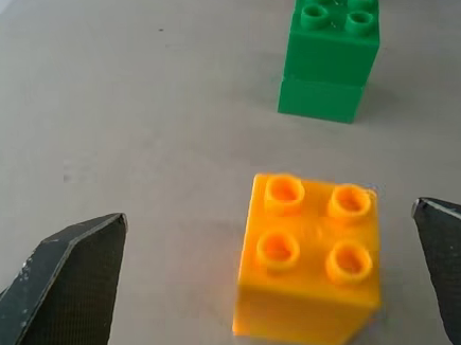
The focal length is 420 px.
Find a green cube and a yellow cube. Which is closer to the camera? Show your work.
Green cube: pixel (333, 46), depth ≈ 14.7 cm
Yellow cube: pixel (309, 260), depth ≈ 9.7 cm
Comparison: 9.7 < 14.7
Closer to the camera: yellow cube
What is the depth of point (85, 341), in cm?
7.6
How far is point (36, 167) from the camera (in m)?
0.15
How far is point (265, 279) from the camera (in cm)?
9.5
